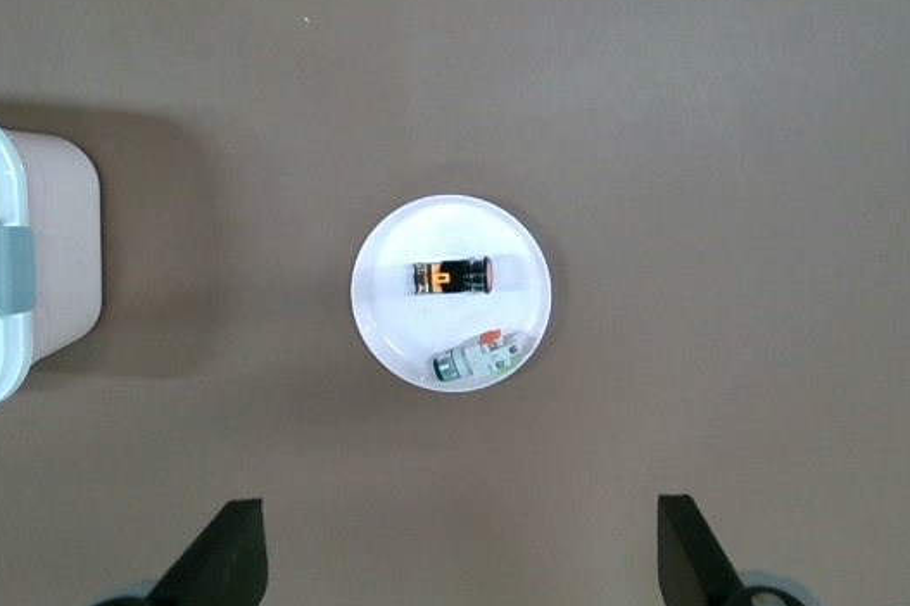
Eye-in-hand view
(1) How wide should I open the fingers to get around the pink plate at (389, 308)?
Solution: 18.6 centimeters wide.
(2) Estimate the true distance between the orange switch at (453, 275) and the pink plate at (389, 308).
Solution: Estimated: 7.7 centimeters.
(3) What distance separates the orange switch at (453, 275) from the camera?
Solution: That's 59.9 centimeters.
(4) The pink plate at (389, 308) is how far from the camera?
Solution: The depth is 63.0 centimeters.
